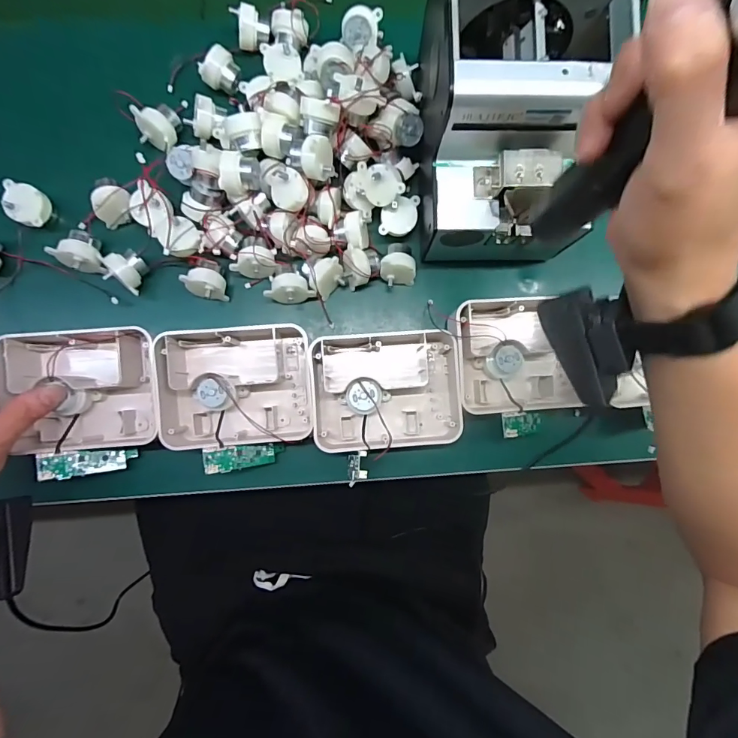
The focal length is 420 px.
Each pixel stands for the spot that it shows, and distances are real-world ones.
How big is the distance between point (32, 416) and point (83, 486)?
0.238 ft

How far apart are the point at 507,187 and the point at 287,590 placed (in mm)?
455

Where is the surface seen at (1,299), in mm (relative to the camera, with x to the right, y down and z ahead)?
(-330, -61, 395)

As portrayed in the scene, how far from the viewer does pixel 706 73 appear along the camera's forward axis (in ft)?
0.447

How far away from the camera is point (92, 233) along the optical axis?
38.8cm

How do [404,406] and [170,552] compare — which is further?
[170,552]

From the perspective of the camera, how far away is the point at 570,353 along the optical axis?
0.814ft

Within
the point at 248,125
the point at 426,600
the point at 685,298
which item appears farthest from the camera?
the point at 426,600

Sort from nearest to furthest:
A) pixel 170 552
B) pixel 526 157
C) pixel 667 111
pixel 667 111 → pixel 526 157 → pixel 170 552

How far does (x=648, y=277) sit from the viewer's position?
0.201 metres

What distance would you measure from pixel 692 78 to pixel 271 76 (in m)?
0.350

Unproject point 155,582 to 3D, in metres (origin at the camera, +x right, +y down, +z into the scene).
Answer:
(-0.266, 0.271, 0.521)

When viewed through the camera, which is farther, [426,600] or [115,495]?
[426,600]

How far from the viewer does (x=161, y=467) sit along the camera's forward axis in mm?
384

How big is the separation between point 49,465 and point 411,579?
1.206 ft

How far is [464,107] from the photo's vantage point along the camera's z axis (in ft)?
0.897

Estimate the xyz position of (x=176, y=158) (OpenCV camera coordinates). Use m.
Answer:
(-0.164, -0.179, 0.377)

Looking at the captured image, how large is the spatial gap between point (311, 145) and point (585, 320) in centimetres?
24.6

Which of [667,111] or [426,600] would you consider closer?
[667,111]

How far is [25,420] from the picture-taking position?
332 mm

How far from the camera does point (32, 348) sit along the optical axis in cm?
37.7

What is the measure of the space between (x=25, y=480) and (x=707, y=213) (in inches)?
18.54

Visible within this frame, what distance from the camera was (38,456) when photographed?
1.122ft
